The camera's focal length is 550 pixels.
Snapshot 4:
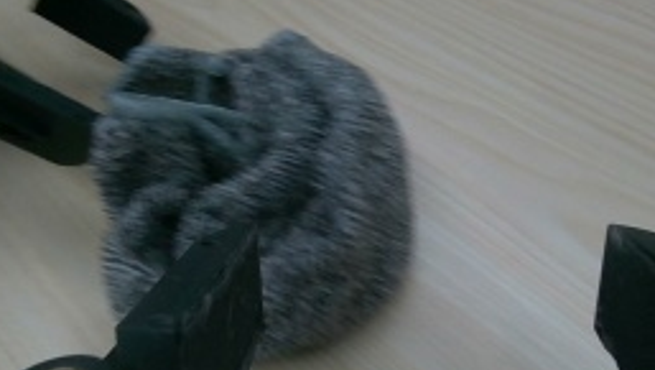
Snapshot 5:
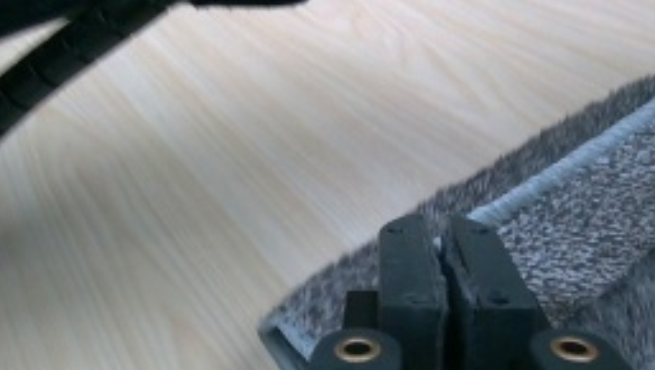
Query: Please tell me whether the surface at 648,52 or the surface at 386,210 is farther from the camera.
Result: the surface at 648,52
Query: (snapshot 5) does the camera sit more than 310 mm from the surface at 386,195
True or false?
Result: false
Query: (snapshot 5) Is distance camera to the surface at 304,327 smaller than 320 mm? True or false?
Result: true
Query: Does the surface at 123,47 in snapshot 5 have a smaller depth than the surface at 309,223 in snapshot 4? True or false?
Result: false
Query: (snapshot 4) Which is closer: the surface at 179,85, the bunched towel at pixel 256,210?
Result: the bunched towel at pixel 256,210
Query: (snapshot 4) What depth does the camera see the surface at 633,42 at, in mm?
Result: 252 mm
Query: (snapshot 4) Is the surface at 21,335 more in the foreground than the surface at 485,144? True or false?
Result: true
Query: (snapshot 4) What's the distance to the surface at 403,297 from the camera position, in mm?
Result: 183 mm
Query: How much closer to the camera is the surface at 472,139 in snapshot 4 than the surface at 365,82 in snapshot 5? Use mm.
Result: 70 mm
